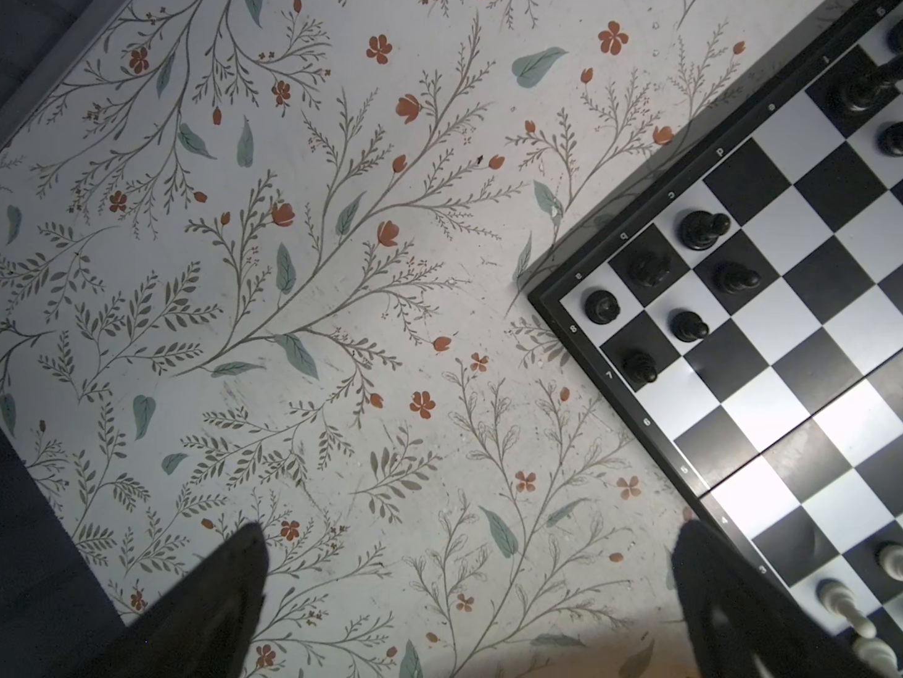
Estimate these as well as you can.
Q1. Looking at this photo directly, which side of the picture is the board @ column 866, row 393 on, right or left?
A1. right

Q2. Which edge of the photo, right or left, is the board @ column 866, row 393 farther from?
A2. left

